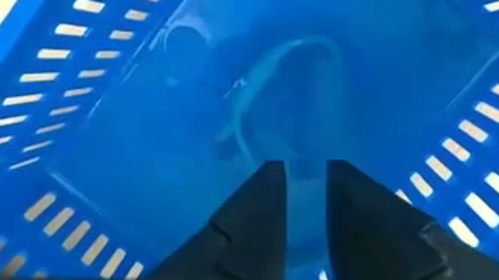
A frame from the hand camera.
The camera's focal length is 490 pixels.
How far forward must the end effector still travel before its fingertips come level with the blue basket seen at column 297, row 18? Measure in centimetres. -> 4.7 centimetres more.
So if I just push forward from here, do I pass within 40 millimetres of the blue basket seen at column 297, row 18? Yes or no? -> Yes.
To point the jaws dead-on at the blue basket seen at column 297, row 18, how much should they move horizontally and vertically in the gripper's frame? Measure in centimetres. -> Shift 0.2 centimetres right and 2.8 centimetres up.
